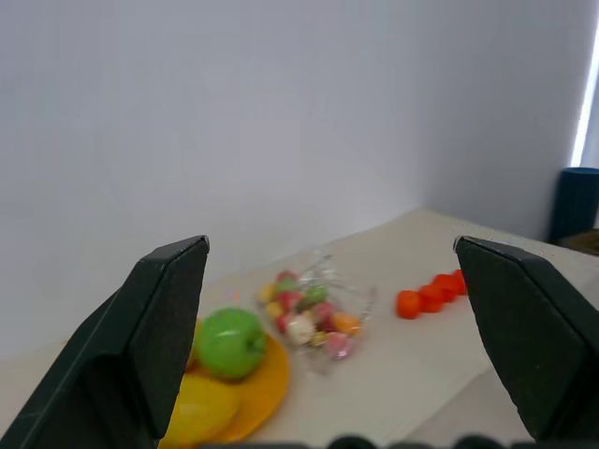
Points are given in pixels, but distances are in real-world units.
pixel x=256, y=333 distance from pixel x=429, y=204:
26.7 inches
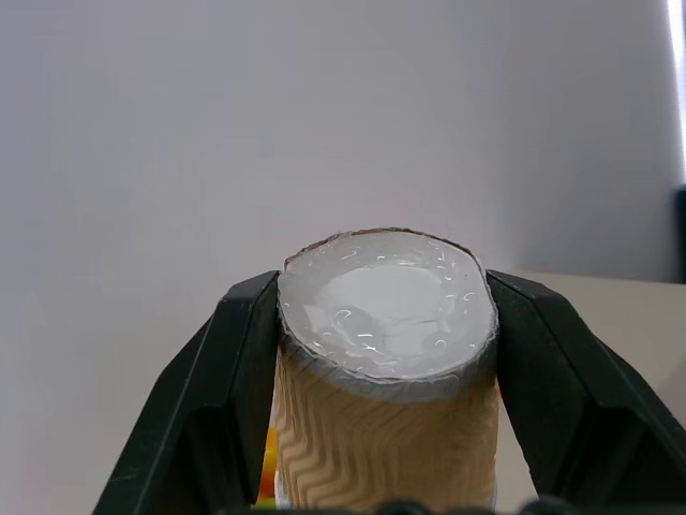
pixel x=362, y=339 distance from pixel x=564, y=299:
1.5 inches
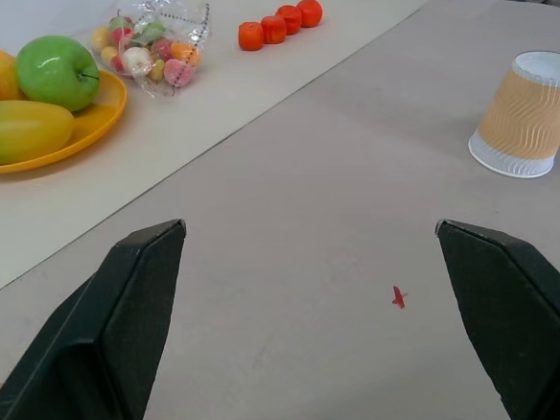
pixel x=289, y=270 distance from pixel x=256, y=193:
3.4 inches
